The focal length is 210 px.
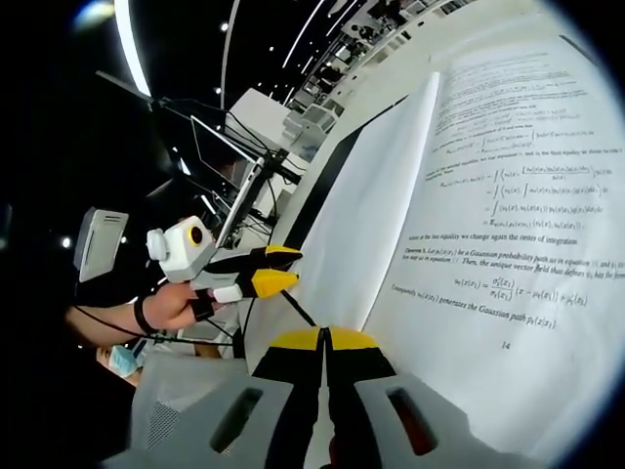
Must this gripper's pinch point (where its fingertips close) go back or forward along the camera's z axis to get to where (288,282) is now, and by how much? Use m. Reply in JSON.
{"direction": "forward", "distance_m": 0.091}

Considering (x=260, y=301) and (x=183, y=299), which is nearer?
(x=183, y=299)

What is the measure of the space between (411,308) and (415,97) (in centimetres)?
24.5

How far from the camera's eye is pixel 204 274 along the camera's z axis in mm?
225

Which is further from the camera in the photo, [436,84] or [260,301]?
[260,301]

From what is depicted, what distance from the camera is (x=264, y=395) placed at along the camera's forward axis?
0.160ft

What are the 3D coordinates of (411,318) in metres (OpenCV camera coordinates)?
(0.042, 0.036, 0.083)

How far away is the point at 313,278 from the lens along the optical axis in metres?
0.20

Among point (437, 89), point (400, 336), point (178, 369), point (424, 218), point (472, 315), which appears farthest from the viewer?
point (178, 369)

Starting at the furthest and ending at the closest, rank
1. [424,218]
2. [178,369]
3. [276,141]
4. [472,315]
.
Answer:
1. [276,141]
2. [178,369]
3. [424,218]
4. [472,315]

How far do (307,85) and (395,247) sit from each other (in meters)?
5.55

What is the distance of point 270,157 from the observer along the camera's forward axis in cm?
58.8

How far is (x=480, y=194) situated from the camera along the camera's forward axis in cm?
7.5

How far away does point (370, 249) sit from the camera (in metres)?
0.14

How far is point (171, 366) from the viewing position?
0.660 ft

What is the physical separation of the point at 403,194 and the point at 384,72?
2.017ft

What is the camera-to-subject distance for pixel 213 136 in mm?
455

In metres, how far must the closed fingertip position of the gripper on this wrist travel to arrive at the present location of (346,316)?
0.02

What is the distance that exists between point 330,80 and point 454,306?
17.516ft

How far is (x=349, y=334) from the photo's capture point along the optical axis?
10.1 centimetres

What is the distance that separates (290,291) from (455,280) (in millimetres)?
194

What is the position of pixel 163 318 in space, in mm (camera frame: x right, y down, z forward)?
(-223, 112, 214)

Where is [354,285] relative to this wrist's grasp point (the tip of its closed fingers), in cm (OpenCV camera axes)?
(1.9, -3.0, 1.1)

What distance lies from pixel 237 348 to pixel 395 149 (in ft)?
1.31

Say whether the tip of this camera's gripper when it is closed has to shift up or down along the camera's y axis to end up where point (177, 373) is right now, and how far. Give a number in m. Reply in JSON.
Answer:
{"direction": "down", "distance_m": 0.131}

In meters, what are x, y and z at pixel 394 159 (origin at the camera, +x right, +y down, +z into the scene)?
(0.067, -0.072, 0.170)
